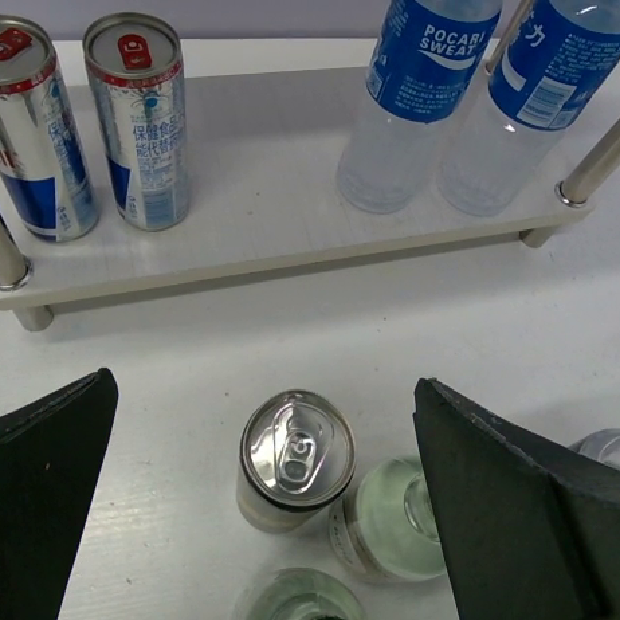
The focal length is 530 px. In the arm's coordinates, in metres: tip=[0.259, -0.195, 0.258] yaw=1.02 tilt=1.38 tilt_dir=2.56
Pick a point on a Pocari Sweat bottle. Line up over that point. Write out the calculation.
Pocari Sweat bottle: pixel (434, 40)
Where the gripper would land: (215, 518)
Gap right in the picture ≈ 0.092 m
Gap up in the picture ≈ 0.223 m
Picture right, in the arm's axes = (cos(yaw), sin(yaw)) = (cos(1.02), sin(1.02)) = (0.523, 0.852)
Picture up, in the arm's axes = (-sin(yaw), cos(yaw)) = (-0.852, 0.523)
Move = gap right × picture right + gap up × picture up = 0.092 × (0.523, 0.852) + 0.223 × (-0.852, 0.523) = (-0.142, 0.195) m
New position = tip + move = (0.259, -0.195) + (-0.142, 0.195) = (0.117, 0.000) m
Length of the move = √((-0.142)² + 0.195²) = 0.241 m
Lined up already (within 0.02 m)? 0.241 ≥ 0.02, so no
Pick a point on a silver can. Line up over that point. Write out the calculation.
Silver can: pixel (132, 50)
Where the gripper would land: (215, 518)
Gap right in the picture ≈ -0.071 m
Gap up in the picture ≈ 0.201 m
Picture right, in the arm's axes = (cos(yaw), sin(yaw)) = (cos(1.02), sin(1.02)) = (0.523, 0.852)
Picture up, in the arm's axes = (-sin(yaw), cos(yaw)) = (-0.852, 0.523)
Move = gap right × picture right + gap up × picture up = -0.071 × (0.523, 0.852) + 0.201 × (-0.852, 0.523) = (-0.208, 0.045) m
New position = tip + move = (0.259, -0.195) + (-0.208, 0.045) = (0.051, -0.150) m
Length of the move = √((-0.208)² + 0.045²) = 0.213 m
Lined up already (within 0.02 m)? 0.213 ≥ 0.02, so no
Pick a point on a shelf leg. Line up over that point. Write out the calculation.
Shelf leg: pixel (34, 318)
Where the gripper would land: (215, 518)
Gap right in the picture ≈ -0.146 m
Gap up in the picture ≈ 0.133 m
Picture right, in the arm's axes = (cos(yaw), sin(yaw)) = (cos(1.02), sin(1.02)) = (0.523, 0.852)
Picture up, in the arm's axes = (-sin(yaw), cos(yaw)) = (-0.852, 0.523)
Move = gap right × picture right + gap up × picture up = -0.146 × (0.523, 0.852) + 0.133 × (-0.852, 0.523) = (-0.190, -0.055) m
New position = tip + move = (0.259, -0.195) + (-0.190, -0.055) = (0.069, -0.250) m
Length of the move = √((-0.190)² + (-0.055)²) = 0.198 m
Lined up already (within 0.02 m)? 0.198 ≥ 0.02, so no
